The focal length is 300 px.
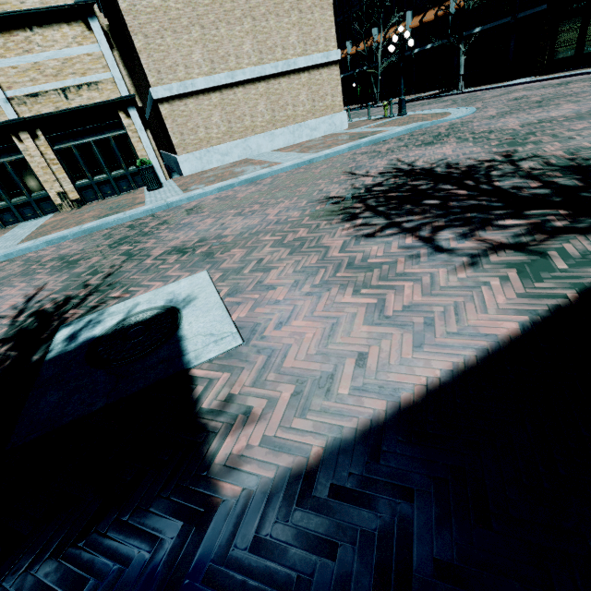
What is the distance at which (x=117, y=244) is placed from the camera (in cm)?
688

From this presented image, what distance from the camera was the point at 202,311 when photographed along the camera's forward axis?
138 inches

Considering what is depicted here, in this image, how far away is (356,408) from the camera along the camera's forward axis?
2.03 m

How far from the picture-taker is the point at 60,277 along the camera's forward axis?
5.73 metres

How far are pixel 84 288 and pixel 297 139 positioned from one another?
13.9 metres

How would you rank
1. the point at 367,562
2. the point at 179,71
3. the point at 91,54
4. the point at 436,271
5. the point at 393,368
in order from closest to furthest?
the point at 367,562 → the point at 393,368 → the point at 436,271 → the point at 91,54 → the point at 179,71

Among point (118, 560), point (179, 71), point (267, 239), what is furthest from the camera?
point (179, 71)

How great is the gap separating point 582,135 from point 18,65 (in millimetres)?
17241

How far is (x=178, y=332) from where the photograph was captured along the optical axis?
3.25 meters

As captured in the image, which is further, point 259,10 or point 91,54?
point 259,10

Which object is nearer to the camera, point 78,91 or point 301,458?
point 301,458

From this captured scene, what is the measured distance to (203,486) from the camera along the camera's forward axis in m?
1.81

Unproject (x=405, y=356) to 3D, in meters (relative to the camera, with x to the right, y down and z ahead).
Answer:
(0.86, 0.48, 2.31)

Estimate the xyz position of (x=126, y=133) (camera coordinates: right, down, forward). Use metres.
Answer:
(-7.24, -6.97, 12.70)

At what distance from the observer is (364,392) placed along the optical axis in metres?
2.12

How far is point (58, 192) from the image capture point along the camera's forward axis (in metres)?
12.3

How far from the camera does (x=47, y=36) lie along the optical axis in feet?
34.6

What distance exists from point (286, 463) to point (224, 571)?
22.4 inches

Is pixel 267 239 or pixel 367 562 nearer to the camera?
pixel 367 562

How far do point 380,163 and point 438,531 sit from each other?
8316mm

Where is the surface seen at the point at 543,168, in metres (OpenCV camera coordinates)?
(4.31, -2.21, 5.14)

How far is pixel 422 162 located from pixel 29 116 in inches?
552

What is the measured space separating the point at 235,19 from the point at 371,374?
16418 mm
